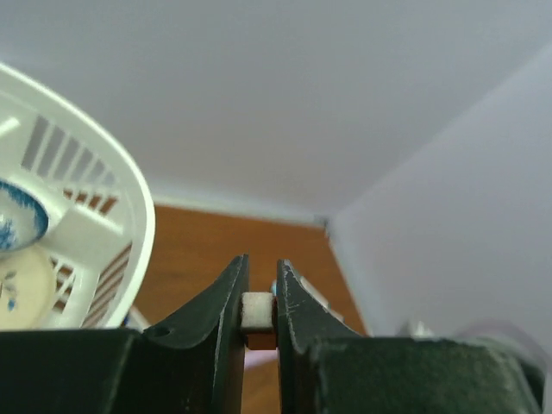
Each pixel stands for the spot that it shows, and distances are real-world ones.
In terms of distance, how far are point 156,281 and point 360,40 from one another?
0.493 m

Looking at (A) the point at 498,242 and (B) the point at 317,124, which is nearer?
(B) the point at 317,124

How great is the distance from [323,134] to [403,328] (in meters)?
0.507

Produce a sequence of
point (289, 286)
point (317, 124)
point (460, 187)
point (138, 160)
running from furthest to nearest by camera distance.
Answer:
point (460, 187) → point (317, 124) → point (138, 160) → point (289, 286)

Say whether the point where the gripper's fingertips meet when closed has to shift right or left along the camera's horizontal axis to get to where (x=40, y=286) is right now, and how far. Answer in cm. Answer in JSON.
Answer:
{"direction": "left", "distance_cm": 28.5}

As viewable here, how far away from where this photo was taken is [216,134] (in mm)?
575

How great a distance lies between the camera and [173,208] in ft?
2.118

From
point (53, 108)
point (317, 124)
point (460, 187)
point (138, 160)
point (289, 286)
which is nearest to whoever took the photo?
point (289, 286)

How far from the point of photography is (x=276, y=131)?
2.026 feet

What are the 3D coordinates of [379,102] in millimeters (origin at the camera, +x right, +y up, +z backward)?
(188, 205, -638)

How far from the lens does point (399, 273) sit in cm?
84.0

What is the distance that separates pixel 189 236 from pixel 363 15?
1.524ft

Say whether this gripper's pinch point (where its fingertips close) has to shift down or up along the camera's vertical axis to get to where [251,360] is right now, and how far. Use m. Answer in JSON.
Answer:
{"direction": "down", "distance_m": 0.228}

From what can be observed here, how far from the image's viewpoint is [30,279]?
40.4cm

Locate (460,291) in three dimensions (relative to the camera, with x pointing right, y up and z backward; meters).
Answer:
(0.392, -0.180, -0.732)

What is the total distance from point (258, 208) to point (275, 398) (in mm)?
403

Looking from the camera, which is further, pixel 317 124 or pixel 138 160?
pixel 317 124

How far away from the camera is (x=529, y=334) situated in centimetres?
63.5

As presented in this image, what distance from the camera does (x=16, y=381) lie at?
3.1 centimetres

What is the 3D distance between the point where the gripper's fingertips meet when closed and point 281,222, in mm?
697

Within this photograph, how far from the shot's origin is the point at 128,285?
0.337 meters

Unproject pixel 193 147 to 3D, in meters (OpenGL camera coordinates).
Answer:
(-0.153, 0.108, -0.585)

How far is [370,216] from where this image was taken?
3.024 feet

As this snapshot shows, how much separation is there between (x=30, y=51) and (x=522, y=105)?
0.846m

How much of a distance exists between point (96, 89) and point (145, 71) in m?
0.070

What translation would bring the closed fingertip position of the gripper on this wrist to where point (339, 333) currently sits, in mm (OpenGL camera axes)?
(21, -3, 74)

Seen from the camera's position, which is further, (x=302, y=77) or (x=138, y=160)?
(x=138, y=160)
